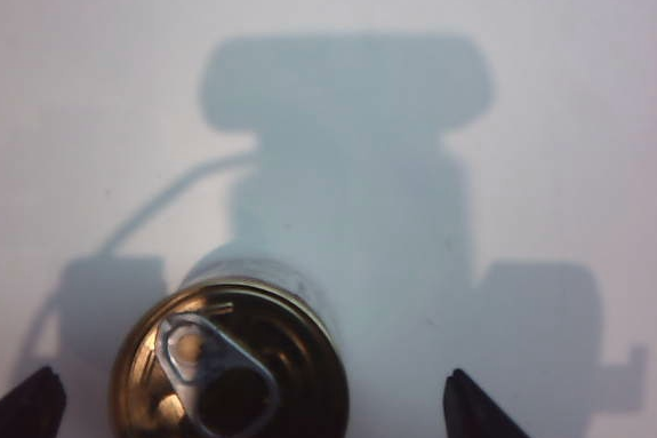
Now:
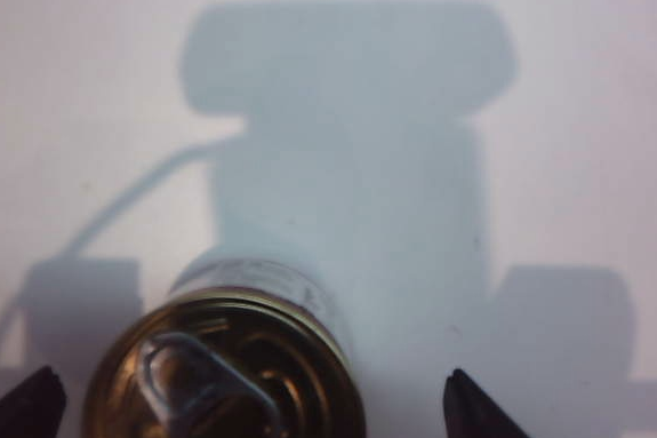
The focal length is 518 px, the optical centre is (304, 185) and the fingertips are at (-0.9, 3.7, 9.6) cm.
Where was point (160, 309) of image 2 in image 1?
[176, 294]
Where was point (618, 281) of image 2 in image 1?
[588, 275]
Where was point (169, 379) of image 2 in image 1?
[183, 353]
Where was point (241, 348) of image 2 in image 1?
[245, 328]
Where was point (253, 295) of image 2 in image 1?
[254, 282]
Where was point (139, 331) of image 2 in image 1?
[159, 312]
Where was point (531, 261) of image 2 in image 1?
[509, 259]
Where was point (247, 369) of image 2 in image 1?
[249, 346]
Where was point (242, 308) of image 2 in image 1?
[246, 293]
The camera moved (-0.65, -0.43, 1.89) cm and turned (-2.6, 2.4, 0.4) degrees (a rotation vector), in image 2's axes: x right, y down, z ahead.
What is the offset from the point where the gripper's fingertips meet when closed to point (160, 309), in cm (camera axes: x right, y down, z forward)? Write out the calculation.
In image 1: (176, 294)
Lens distortion: small
With the camera's turn undone = (176, 294) rotated by (2.6, -2.4, -0.4) degrees = (155, 272)
Parallax in y = 272 - 309 = -37 px
Pixels from centre = 272 - 185 = 87 px
Depth = (focal length * move down - pixels from centre * move ahead) / parallax = (518 * (-0.43) - 87 * 1.89) / (-37) = (-222.74 - 164.43) / (-37) = -387.17 / (-37) = 10.5 cm
Right of the camera = (x - centre x) * depth / focal length = (160 - 304) * 10.5 / 518 = -2.9 cm
Down from the camera = (y - centre y) * depth / focal length = (309 - 185) * 10.5 / 518 = 2.5 cm
Offset = (right, down, depth) - fingertips = (-2.9, 2.5, 10.5) - (-0.9, 3.7, 9.6) = (-2.0, -1.2, 0.9) cm
Is that point where the fingertips would close? maybe
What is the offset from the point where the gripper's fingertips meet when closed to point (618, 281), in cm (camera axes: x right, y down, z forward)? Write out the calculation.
In image 1: (588, 275)
Lens distortion: small
With the camera's turn undone = (588, 275) rotated by (2.6, -2.4, -0.4) degrees = (559, 247)
Parallax in x = 559 - 618 = -59 px
Pixels from centre = 559 - 304 = 255 px
Depth = (focal length * move right - pixels from centre * move ahead) / parallax = (518 * (-0.65) - 255 * 1.89) / (-59) = (-336.7 - 481.95) / (-59) = -818.65 / (-59) = 13.9 cm
Right of the camera = (x - centre x) * depth / focal length = (618 - 304) * 13.9 / 518 = 8.4 cm
Down from the camera = (y - centre y) * depth / focal length = (281 - 185) * 13.9 / 518 = 2.6 cm
Offset = (right, down, depth) - fingertips = (8.4, 2.6, 13.9) - (-0.9, 3.7, 9.6) = (9.3, -1.1, 4.3) cm
Is that point where the fingertips would close? no
